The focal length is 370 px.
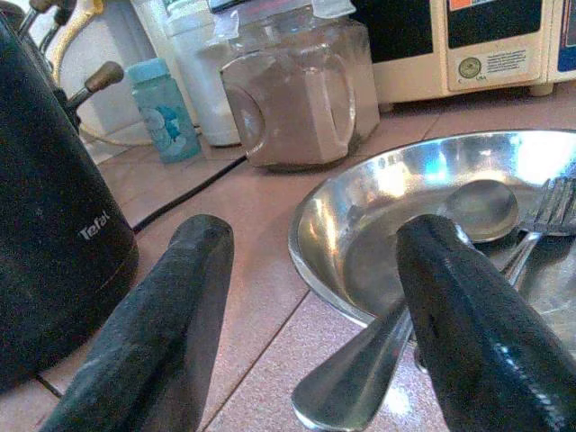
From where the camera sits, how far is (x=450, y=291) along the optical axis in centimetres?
7.0

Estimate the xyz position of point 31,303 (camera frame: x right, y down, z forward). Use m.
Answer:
(-0.134, 0.045, 0.186)

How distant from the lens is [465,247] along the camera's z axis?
8.2 centimetres

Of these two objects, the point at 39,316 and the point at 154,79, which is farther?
the point at 154,79

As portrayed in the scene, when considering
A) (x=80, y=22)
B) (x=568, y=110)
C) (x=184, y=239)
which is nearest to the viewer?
(x=184, y=239)

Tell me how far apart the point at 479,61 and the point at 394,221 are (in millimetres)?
223

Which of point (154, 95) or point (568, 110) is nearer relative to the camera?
point (568, 110)

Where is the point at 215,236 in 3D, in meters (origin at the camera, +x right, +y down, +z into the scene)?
(-0.019, 0.005, 0.091)

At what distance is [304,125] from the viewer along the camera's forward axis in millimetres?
306

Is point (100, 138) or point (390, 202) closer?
point (390, 202)

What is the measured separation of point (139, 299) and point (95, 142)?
0.649 metres

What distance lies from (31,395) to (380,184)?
0.229 metres

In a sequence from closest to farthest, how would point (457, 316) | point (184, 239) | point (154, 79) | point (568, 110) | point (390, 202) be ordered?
point (457, 316) → point (184, 239) → point (390, 202) → point (568, 110) → point (154, 79)

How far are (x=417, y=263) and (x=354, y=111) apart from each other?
25.6 centimetres

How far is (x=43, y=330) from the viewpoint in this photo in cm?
19.2

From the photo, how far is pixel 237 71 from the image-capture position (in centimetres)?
31.2

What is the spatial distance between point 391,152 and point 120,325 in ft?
0.707

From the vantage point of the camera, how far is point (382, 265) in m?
0.191

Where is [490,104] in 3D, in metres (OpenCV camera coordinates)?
(0.204, -0.115, 0.366)

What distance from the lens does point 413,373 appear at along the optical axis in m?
0.138

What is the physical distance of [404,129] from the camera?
370mm

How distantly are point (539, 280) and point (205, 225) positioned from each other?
0.491 feet

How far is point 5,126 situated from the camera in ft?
0.580
